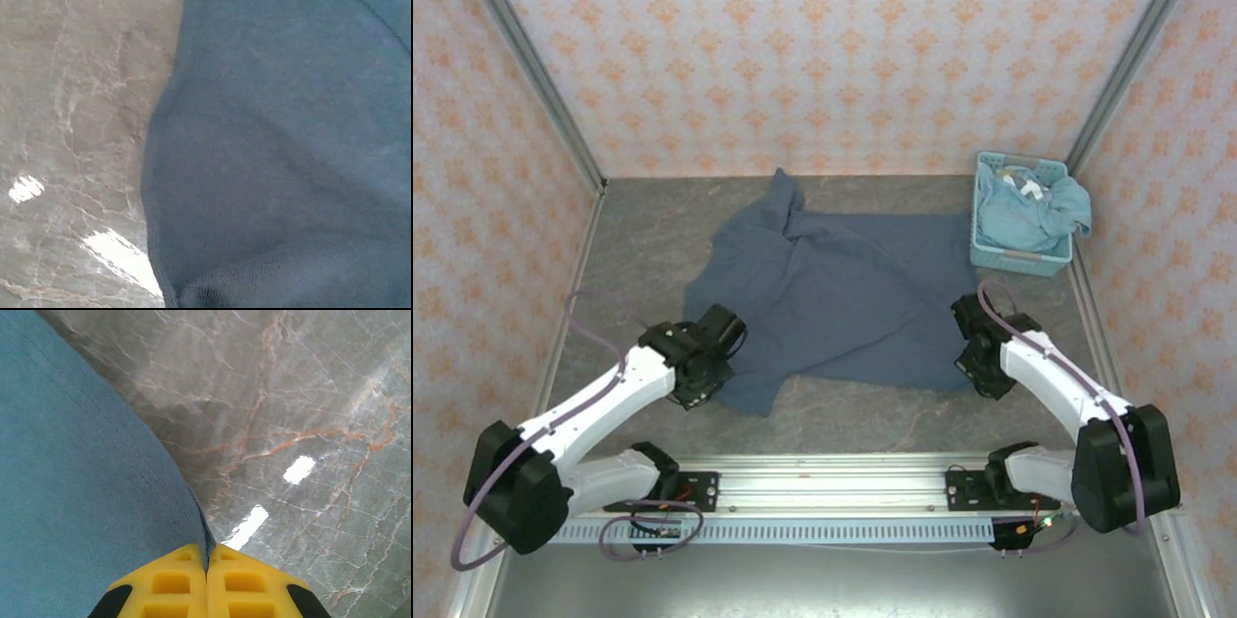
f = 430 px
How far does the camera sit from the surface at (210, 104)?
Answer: 15.1 centimeters.
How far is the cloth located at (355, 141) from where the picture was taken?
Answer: 15.1 centimeters.
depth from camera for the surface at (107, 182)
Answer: 15.7 centimeters.
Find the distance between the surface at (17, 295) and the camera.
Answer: 16.2 centimeters.
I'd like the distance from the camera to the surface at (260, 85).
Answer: 15.0 centimeters.
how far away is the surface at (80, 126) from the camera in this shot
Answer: 15.4 centimeters.
